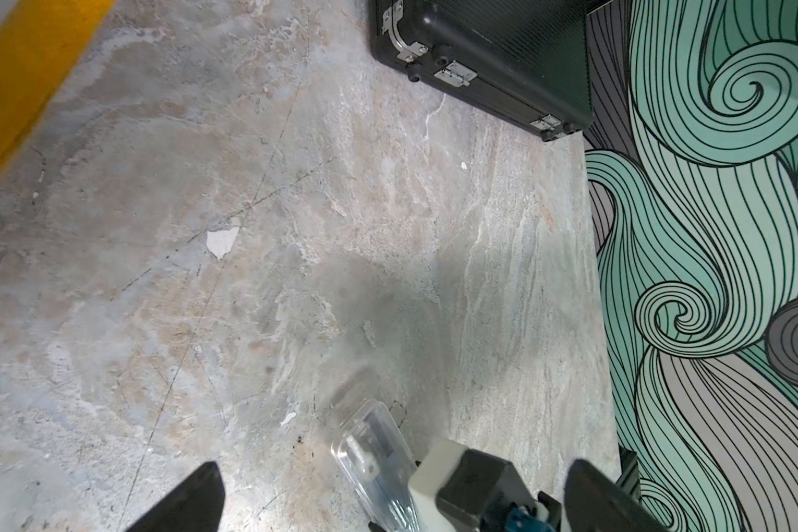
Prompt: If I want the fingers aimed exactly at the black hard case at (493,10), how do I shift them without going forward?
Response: The move is 8.5 cm to the right and 14.0 cm up.

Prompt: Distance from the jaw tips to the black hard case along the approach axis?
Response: I'd say 30.2 cm.

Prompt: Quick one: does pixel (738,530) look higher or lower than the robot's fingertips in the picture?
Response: In the picture, pixel (738,530) appears lower than the robot's fingertips.

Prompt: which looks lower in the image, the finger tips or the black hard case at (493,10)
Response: The finger tips are lower in the image.

